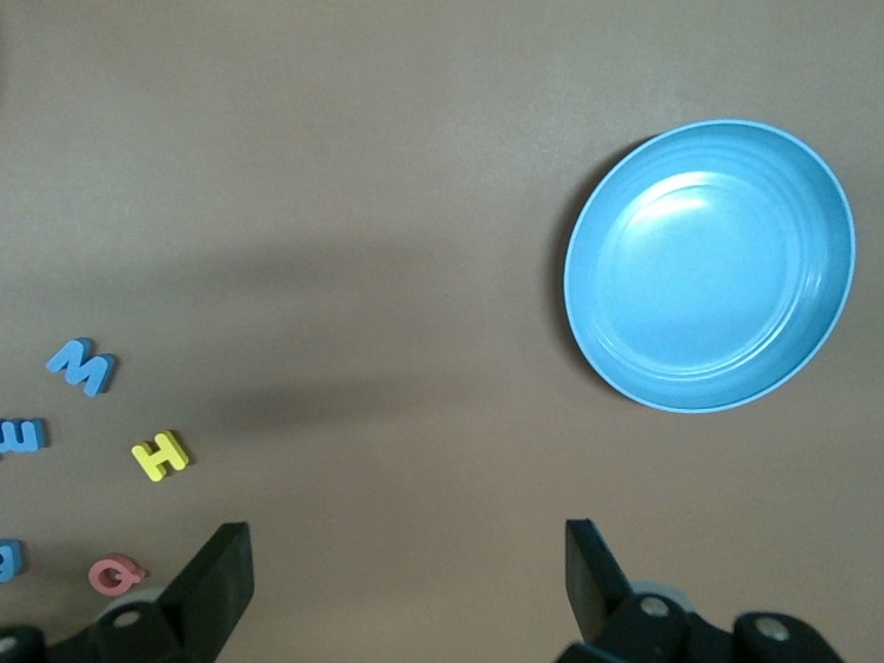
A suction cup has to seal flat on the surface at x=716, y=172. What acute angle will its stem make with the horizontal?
~79°
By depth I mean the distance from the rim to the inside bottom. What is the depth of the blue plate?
~0.9 inches
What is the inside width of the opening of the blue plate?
~7.4 inches
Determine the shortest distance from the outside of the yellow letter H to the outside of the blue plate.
~11.7 inches
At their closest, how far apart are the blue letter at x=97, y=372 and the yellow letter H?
~1.8 inches
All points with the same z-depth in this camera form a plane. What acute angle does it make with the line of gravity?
~77°
